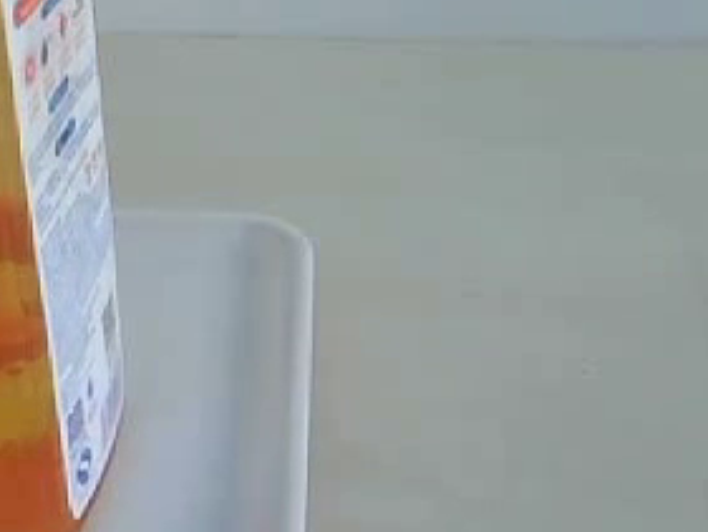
Prompt: Answer this for the image: the surface at <230, 11> closer to the camera than the surface at <462, 422>?
Response: no

Prompt: The surface at <356, 492> or the surface at <129, 283>, which one's closer?
Response: surface at <356, 492>

Prompt: I need to know which is nearer the camera, the surface at <303, 379> or the surface at <643, 255>.
Response: surface at <303, 379>

